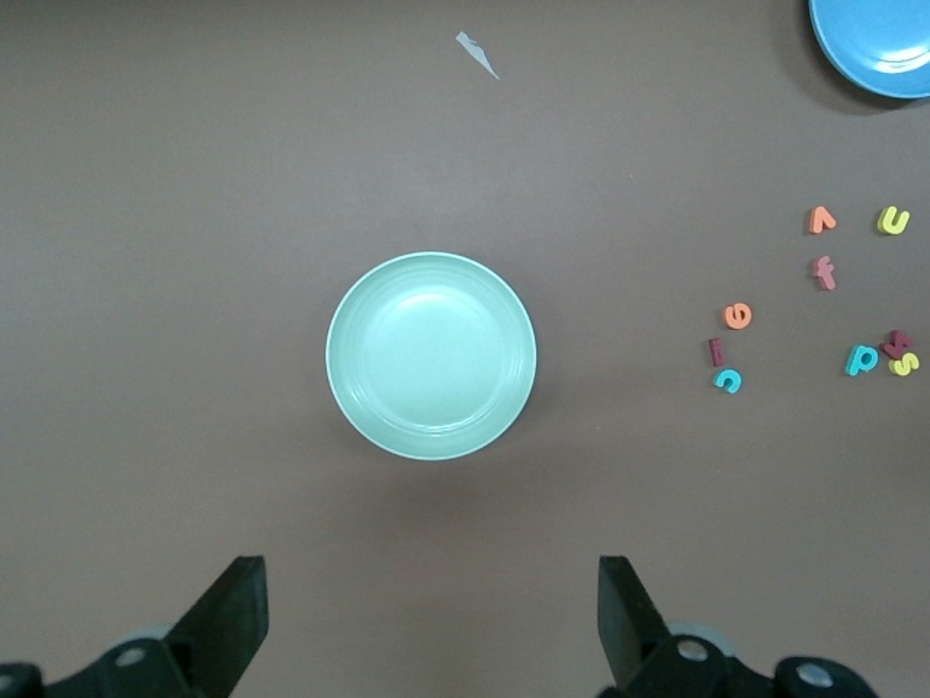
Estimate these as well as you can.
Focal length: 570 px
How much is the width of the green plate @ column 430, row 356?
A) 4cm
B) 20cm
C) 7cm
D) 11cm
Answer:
B
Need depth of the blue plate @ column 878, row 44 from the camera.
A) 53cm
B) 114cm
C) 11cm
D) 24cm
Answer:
A
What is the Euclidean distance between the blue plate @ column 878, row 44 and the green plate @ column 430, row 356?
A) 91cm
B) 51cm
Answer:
B
